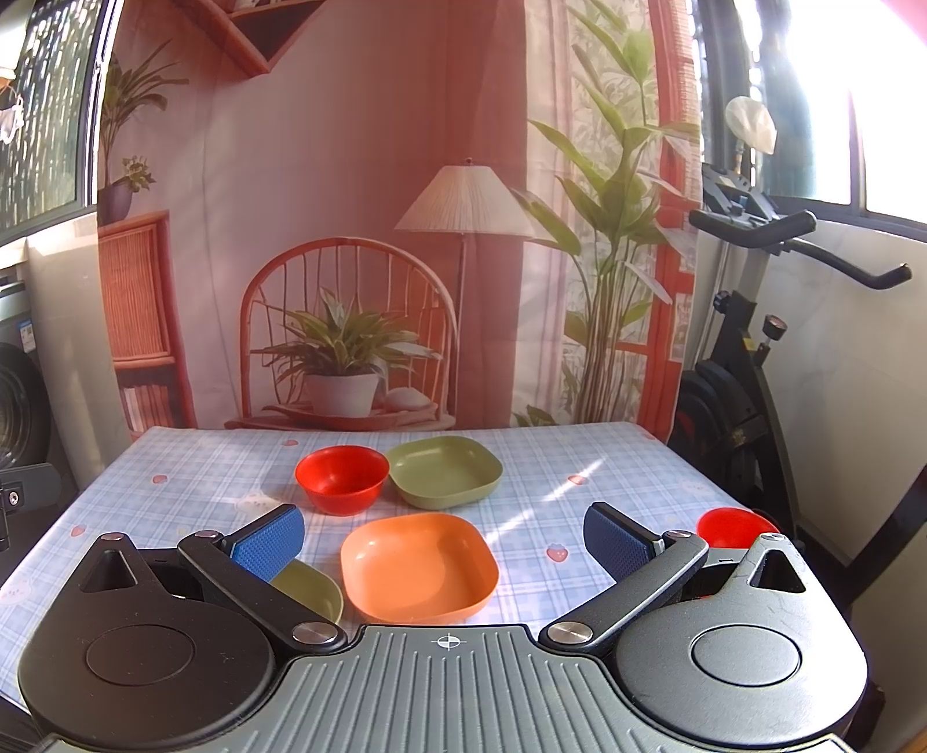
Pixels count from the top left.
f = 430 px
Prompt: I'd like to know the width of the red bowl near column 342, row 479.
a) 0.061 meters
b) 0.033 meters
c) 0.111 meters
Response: c) 0.111 meters

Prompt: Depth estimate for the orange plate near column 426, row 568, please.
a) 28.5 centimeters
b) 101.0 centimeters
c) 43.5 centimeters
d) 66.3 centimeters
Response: c) 43.5 centimeters

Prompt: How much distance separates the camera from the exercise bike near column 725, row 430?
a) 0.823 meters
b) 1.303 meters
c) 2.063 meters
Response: a) 0.823 meters

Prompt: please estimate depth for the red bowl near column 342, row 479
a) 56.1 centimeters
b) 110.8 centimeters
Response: a) 56.1 centimeters

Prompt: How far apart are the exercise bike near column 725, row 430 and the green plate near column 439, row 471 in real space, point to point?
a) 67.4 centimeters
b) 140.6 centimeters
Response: a) 67.4 centimeters

